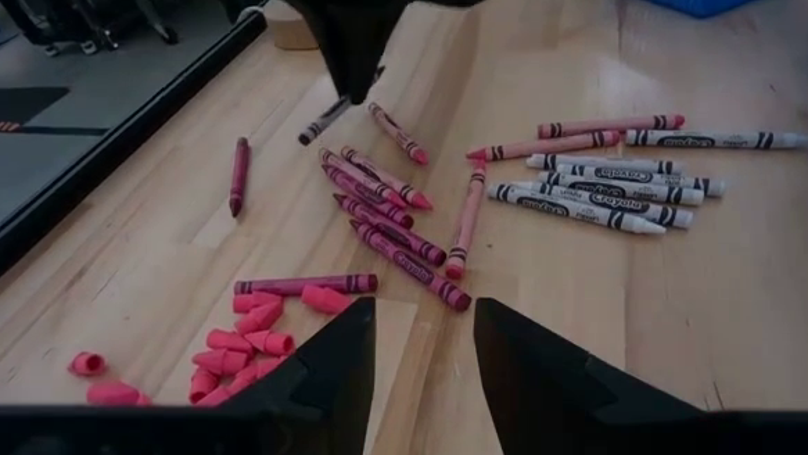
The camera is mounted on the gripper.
how far ahead of the gripper tips is the dark red crayon seen at 458,300 along its axis
A. 9.4 cm
B. 28.3 cm
C. 49.2 cm
D. 16.3 cm
A
Which direction and how far sideways to align the fingertips with the dark red crayon seen at 458,300?
A. 2.2 cm to the left
B. 2.2 cm to the right
B
